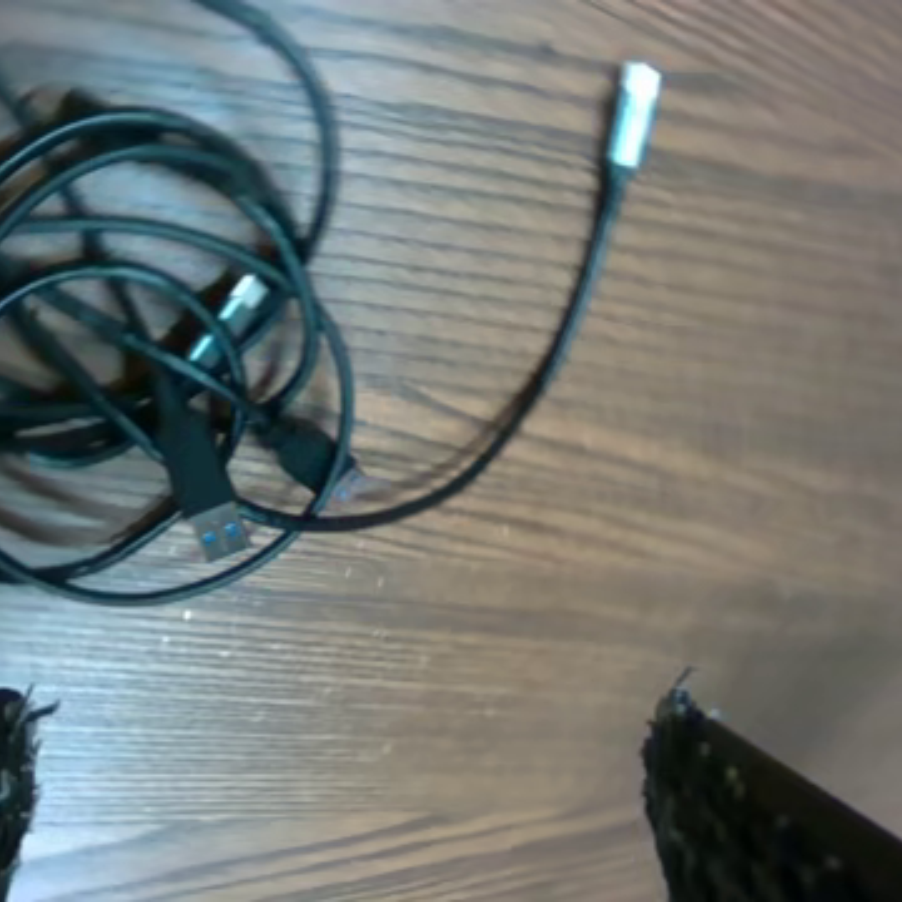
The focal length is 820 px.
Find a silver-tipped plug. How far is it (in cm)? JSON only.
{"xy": [642, 78], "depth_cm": 24.9}
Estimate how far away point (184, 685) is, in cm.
26.1
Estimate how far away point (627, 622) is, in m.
0.32
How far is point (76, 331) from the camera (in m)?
0.22
